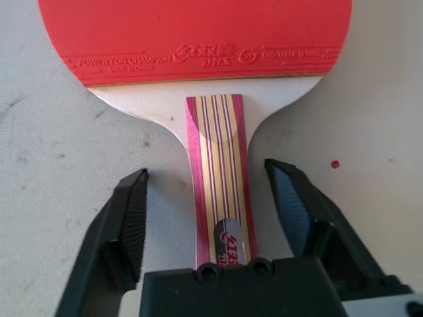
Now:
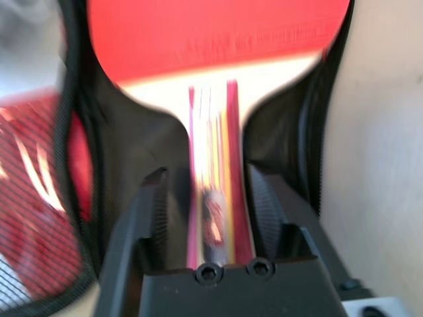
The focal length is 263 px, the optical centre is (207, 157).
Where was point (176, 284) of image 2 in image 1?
on the gripper
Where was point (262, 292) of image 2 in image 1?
on the gripper
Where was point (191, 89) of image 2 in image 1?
moved
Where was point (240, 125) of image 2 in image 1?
moved
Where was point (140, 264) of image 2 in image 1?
on the gripper
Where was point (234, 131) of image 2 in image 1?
moved
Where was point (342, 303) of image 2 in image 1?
on the gripper
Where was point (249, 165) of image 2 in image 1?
on the gripper
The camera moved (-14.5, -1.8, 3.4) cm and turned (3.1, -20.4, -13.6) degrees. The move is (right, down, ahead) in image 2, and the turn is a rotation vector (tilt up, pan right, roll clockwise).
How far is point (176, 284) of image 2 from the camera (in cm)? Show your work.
Same point in image 1: it moves with the camera, so can't triangulate
Estimated depth ≈ 6.1 cm
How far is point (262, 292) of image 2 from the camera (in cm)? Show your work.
Same point in image 1: it moves with the camera, so can't triangulate
Estimated depth ≈ 5.7 cm
